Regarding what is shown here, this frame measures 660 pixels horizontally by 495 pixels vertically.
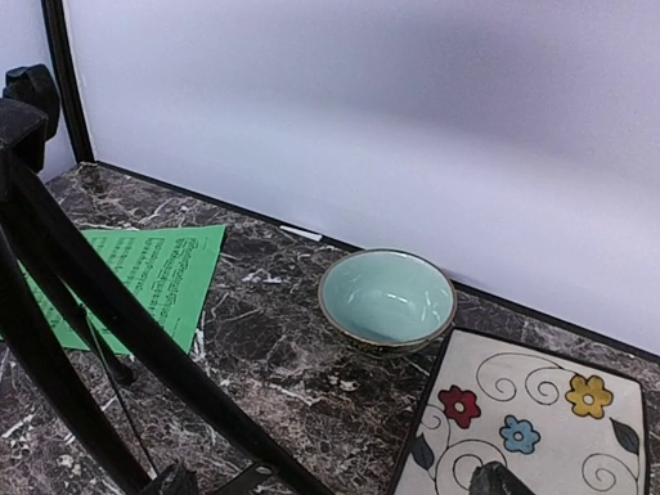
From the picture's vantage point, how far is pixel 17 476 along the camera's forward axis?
273mm

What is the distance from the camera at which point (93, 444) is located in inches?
4.17

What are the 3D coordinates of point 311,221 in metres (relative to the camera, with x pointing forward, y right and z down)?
(0.572, -0.023, -0.033)

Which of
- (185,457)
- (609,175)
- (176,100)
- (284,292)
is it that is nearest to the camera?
(185,457)

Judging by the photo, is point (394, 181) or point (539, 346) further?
point (394, 181)

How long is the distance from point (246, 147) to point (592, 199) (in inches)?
16.39

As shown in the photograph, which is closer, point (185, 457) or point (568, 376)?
point (185, 457)

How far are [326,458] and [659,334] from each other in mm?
387

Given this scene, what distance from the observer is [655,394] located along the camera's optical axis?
348 millimetres

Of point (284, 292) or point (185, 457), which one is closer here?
point (185, 457)

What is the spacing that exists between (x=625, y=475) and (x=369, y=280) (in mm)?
295

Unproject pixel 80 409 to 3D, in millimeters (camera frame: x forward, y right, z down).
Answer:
(103, -69, 44)

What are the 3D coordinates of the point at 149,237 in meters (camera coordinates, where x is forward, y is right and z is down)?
(0.544, -0.235, -0.015)

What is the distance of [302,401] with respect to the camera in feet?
1.176

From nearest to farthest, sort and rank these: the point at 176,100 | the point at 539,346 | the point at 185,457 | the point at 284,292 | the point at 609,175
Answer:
the point at 185,457 < the point at 609,175 < the point at 539,346 < the point at 284,292 < the point at 176,100

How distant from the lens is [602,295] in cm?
41.2

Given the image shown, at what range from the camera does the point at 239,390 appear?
366 millimetres

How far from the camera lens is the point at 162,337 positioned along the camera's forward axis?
0.429 feet

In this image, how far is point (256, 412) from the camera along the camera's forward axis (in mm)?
349

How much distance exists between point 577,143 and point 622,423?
0.848 ft

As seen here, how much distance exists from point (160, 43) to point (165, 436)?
0.502 metres

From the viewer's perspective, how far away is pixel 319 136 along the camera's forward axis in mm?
498

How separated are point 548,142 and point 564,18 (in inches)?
4.58
